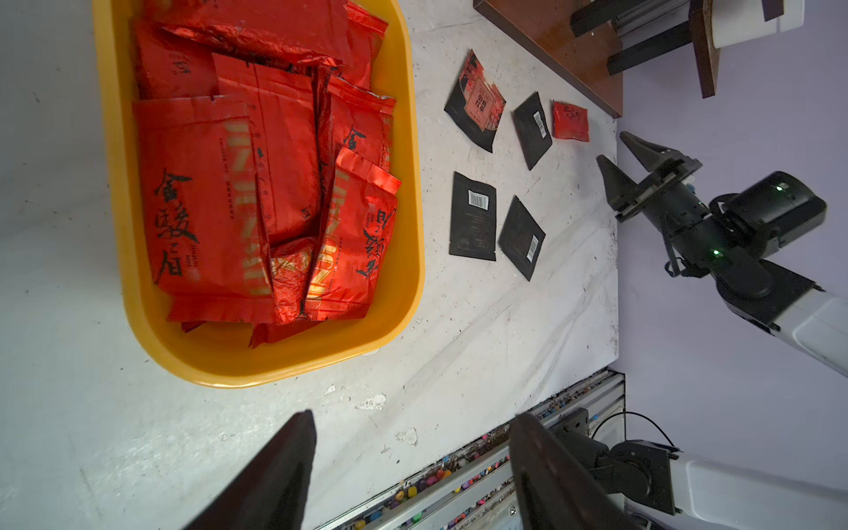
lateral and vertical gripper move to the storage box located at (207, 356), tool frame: 10.9cm to the left; 2.3cm down
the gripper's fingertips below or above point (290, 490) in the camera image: above
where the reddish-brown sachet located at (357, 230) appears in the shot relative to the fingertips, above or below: above
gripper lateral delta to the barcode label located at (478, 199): 7.4cm to the right
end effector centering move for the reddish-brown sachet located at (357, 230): 4.1cm to the left; 1.2cm up
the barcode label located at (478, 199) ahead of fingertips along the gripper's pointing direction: 28.9cm
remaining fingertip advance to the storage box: 5.5cm
